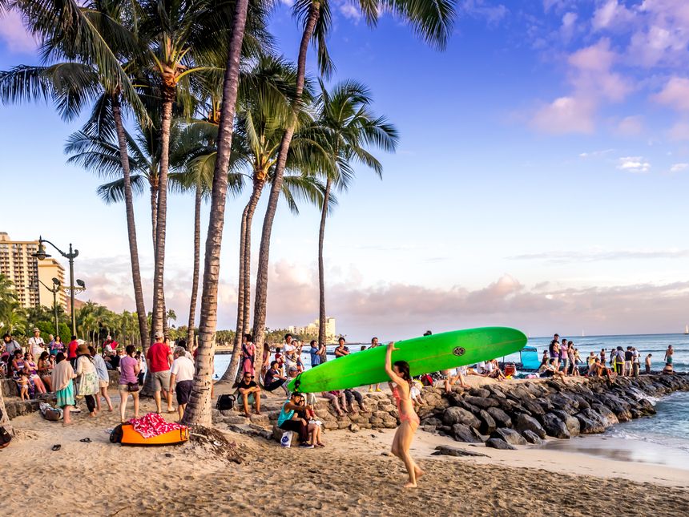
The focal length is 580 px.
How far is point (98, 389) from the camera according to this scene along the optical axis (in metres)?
12.0

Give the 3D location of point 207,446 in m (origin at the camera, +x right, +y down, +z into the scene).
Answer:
(-2.07, 2.84, 8.78)

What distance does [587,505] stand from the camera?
285 inches

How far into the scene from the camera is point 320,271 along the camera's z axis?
87.6 feet

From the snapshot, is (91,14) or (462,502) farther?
(91,14)

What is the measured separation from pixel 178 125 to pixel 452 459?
1698 cm

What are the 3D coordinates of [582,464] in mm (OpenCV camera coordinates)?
(4714, 4085, 11328)

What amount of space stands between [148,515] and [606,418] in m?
17.1

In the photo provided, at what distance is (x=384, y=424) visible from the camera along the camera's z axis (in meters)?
14.9

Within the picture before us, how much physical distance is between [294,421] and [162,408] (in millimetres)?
4293

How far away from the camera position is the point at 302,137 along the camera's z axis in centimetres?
2002

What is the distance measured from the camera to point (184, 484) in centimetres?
742

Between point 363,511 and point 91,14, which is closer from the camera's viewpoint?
point 363,511

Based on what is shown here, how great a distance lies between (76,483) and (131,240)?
1198 centimetres

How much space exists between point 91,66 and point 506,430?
1435 centimetres

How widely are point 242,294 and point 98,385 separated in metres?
10.6

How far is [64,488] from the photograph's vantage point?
6.95m

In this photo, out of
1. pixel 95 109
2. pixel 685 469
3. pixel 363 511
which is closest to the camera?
pixel 363 511

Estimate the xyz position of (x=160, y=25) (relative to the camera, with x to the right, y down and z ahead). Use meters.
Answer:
(-4.70, -5.96, 14.92)

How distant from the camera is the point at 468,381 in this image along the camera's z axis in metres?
19.9

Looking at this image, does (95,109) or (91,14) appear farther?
(95,109)

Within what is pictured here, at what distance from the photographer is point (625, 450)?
45.2 ft

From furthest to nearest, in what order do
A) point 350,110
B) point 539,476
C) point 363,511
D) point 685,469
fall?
point 350,110
point 685,469
point 539,476
point 363,511
